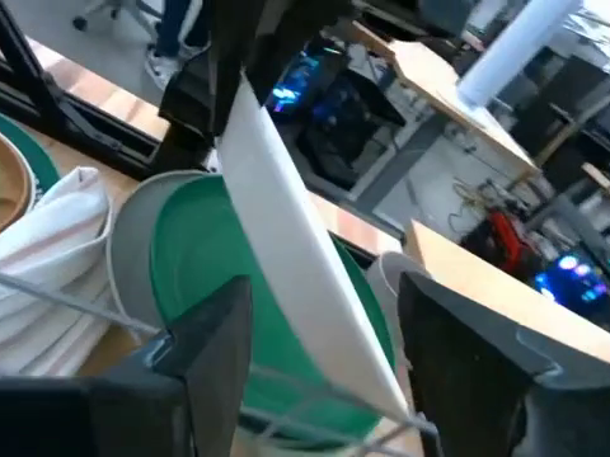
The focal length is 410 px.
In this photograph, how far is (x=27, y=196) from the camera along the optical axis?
342 mm

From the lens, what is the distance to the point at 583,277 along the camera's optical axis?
293.4 centimetres

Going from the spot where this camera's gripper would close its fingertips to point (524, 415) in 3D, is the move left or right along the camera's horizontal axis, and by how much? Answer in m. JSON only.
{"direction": "right", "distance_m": 0.025}

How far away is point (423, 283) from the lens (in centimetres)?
9.8

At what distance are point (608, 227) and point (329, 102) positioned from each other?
242.5 cm

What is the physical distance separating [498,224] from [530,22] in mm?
1558

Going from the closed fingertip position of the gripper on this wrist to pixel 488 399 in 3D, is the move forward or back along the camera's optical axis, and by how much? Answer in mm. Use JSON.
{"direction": "back", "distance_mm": 42}

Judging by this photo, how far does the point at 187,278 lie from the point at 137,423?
0.295m

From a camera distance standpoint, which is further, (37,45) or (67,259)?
(37,45)

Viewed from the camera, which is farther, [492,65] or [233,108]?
[492,65]

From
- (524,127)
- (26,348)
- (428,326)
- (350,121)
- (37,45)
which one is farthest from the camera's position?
(524,127)

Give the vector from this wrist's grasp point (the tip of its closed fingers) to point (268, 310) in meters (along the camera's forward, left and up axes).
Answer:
(0.259, 0.038, -0.054)

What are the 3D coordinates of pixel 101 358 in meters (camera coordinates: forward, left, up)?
(0.315, 0.159, -0.102)

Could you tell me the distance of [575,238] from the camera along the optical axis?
126.08 inches

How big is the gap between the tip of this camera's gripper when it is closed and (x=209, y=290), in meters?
0.246

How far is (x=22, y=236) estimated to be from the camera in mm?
285

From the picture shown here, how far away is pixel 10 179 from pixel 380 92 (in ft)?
9.086

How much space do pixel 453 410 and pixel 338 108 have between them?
9.432 feet

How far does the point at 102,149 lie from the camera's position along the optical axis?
1.555ft

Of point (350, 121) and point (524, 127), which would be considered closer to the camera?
point (350, 121)

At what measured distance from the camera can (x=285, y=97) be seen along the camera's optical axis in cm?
298.3

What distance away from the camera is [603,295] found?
9.365ft

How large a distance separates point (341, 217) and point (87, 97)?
1.406 ft

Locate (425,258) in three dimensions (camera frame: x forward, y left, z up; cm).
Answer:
(80.8, -22.8, -5.7)

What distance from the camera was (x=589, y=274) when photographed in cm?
292.2

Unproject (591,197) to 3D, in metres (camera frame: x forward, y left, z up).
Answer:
(3.365, -2.251, 0.245)

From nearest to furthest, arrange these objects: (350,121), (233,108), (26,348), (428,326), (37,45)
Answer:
1. (428,326)
2. (233,108)
3. (26,348)
4. (37,45)
5. (350,121)
